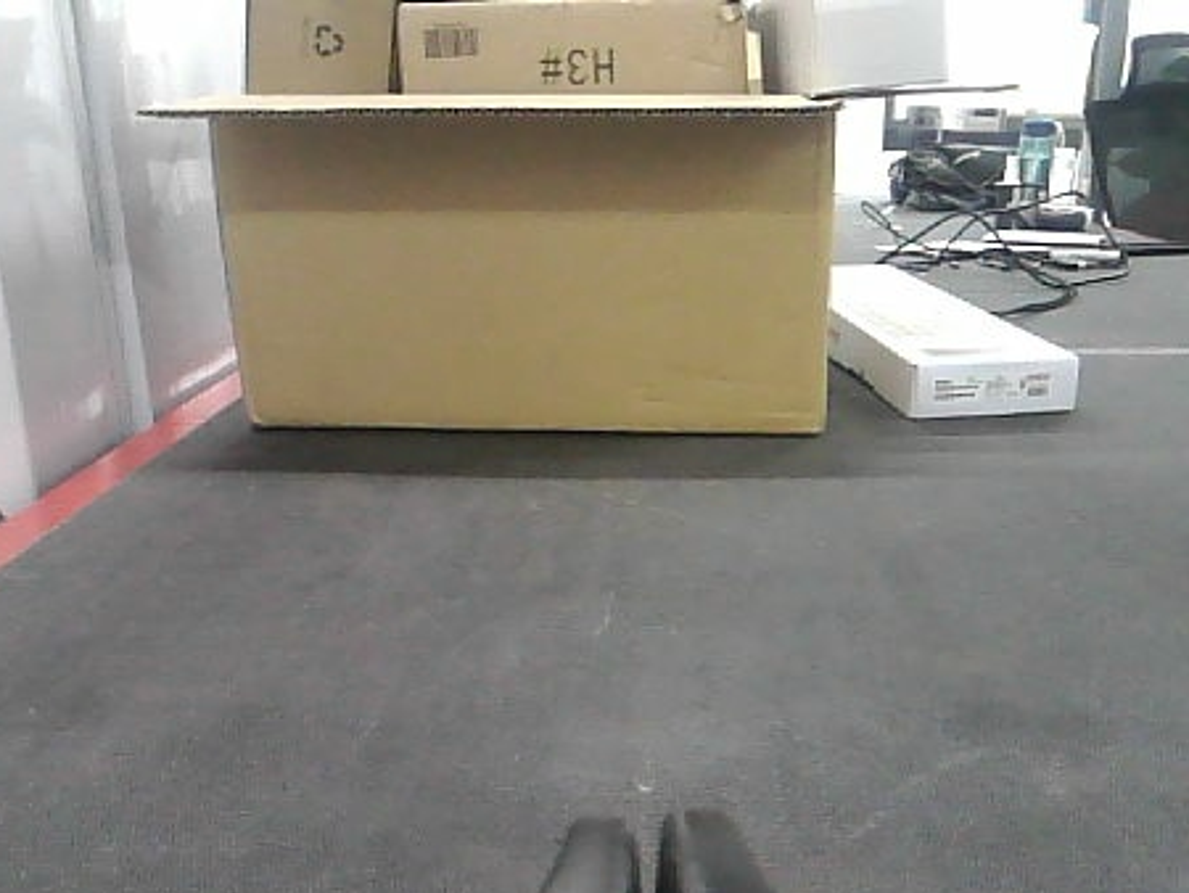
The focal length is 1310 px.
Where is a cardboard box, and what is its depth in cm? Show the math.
Location: (527, 254)
Edge pixels: (228, 264), (830, 264)
Span in the image = 830 - 228 = 602 px
Actual span ≈ 41.7 cm
Depth = focal length · actual span / span in the image = 1310 · 41.7 / 602 = 90.7 cm
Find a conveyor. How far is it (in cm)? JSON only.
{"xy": [1111, 741], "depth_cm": 53.0}
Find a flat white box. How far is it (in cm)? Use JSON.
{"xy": [949, 344], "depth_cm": 110.5}
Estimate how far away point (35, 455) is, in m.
0.872
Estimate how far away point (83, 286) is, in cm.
93.0
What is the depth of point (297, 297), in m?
0.855
